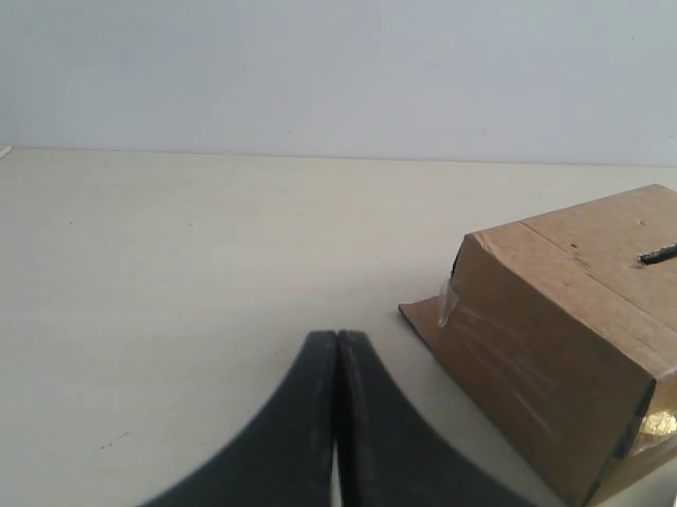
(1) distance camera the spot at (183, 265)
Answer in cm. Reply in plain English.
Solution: In this image, the depth of the spot at (183, 265) is roughly 45.6 centimetres.
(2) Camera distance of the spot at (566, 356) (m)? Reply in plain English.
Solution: The depth of the spot at (566, 356) is 0.265 metres.
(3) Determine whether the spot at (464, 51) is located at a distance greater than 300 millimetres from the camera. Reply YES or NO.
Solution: YES.
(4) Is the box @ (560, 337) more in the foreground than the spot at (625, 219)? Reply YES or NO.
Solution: YES.
